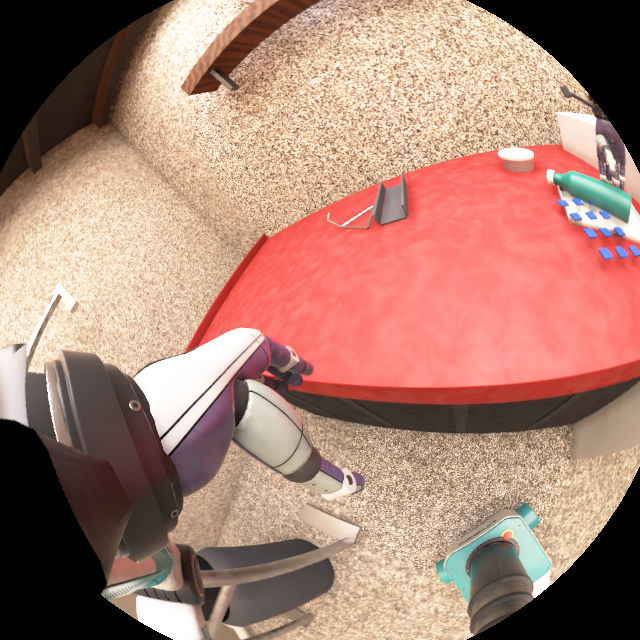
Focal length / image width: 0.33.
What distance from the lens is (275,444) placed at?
7.3cm

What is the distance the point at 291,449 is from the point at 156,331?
4.440ft

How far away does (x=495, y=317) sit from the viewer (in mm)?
201

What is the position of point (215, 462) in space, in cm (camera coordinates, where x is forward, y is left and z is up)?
(5.1, 3.3, -4.5)

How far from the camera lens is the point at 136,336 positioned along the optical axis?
0.908 meters

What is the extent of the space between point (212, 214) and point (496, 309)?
1.620m

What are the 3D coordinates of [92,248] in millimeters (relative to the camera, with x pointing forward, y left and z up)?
(670, 1338, 420)

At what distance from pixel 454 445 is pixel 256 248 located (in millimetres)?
1413

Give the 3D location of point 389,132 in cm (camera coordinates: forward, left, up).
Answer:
(59.6, -28.6, 77.1)

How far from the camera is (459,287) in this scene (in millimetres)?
259

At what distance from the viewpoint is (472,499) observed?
0.498 m

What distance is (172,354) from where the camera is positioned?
3.545ft

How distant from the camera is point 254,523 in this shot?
0.934 metres

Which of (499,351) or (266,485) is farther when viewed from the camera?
(266,485)

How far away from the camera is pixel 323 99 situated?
0.533 metres

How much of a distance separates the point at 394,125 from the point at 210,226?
137.3 cm

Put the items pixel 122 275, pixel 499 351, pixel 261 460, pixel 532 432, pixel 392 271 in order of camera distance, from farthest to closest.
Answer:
pixel 122 275, pixel 532 432, pixel 392 271, pixel 499 351, pixel 261 460

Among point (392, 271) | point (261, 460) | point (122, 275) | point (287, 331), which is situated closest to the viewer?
point (261, 460)

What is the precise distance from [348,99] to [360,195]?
45.0 centimetres

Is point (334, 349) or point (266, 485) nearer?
point (334, 349)

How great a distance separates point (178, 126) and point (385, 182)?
48.85 inches

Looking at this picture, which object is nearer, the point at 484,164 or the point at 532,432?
the point at 484,164

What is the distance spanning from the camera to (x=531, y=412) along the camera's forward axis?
12.99 inches
